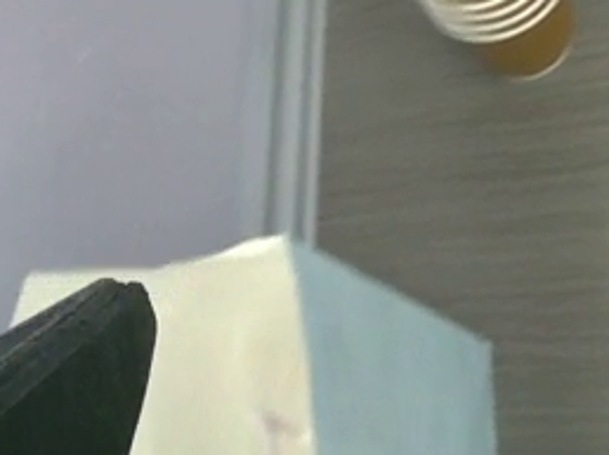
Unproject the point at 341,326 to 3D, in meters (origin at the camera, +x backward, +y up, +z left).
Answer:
(-0.359, -0.038, -0.015)

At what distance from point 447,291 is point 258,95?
0.715 feet

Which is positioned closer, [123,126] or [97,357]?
[97,357]

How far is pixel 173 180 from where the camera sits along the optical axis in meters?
0.616

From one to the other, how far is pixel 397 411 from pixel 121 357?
27.6cm

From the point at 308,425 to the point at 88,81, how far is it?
296mm

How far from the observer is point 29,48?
50.6cm

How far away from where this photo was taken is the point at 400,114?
0.632 m

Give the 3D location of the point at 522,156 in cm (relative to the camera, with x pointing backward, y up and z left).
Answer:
(-58.5, 4.6, -14.1)

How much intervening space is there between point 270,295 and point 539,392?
260mm

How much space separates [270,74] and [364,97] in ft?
0.286

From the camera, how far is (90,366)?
128mm

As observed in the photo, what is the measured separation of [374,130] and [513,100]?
9.9 cm

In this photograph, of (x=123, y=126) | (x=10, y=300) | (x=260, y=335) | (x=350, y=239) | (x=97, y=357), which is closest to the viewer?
(x=97, y=357)

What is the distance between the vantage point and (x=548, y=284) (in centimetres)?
55.5

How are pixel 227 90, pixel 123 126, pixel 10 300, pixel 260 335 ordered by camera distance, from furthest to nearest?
pixel 227 90, pixel 123 126, pixel 10 300, pixel 260 335

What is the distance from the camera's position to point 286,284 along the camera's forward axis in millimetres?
333

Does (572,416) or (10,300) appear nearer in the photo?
(10,300)

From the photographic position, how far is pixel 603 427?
20.43 inches

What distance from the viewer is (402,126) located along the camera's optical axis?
0.629 m

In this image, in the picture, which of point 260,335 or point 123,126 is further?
point 123,126

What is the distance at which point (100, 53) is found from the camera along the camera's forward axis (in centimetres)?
55.9

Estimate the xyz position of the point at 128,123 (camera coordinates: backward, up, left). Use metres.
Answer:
(-0.580, 0.063, 0.104)
